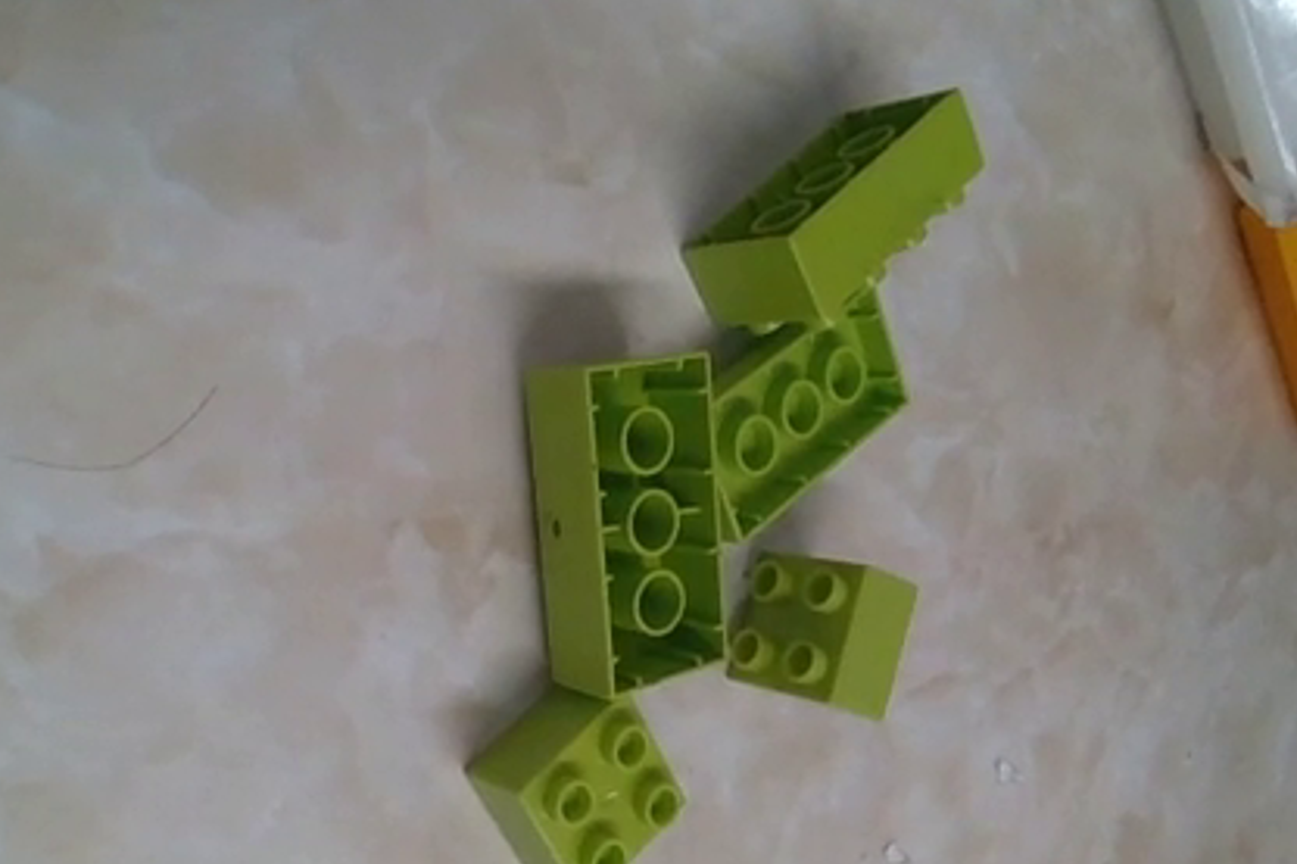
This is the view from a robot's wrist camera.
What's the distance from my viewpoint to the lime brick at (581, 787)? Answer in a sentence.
Looking through the camera, the lime brick at (581, 787) is about 23.5 cm away.

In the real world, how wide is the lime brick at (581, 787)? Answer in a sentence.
A grasp on the lime brick at (581, 787) requires a jaw opening of about 3.5 cm.

